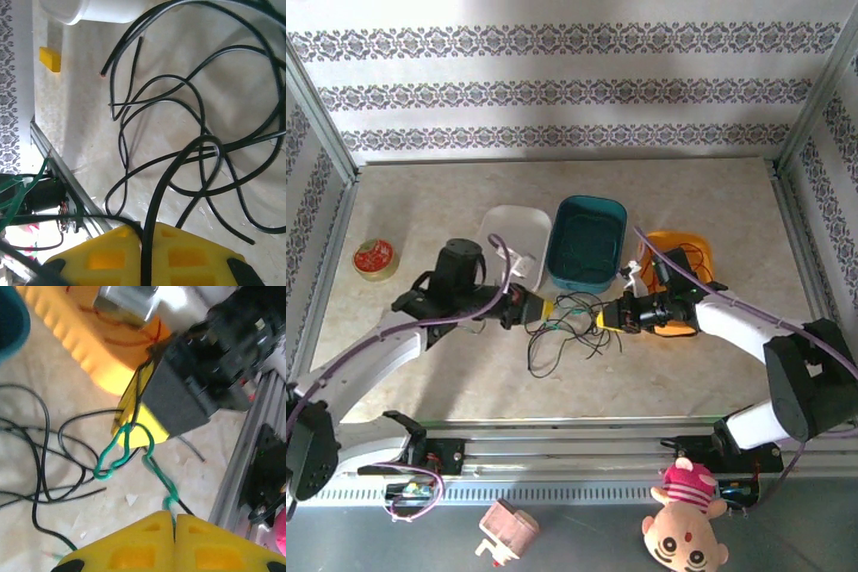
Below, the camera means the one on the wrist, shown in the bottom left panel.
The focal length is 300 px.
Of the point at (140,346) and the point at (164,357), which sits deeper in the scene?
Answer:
point at (140,346)
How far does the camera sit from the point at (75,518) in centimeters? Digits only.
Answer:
27.5
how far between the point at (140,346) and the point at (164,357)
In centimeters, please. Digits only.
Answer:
22.6
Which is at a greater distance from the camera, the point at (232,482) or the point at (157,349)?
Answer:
point at (232,482)
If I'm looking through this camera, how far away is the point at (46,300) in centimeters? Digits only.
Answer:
30.8
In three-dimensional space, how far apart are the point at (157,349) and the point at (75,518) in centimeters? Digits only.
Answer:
16.8
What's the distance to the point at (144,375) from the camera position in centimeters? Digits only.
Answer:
21.9
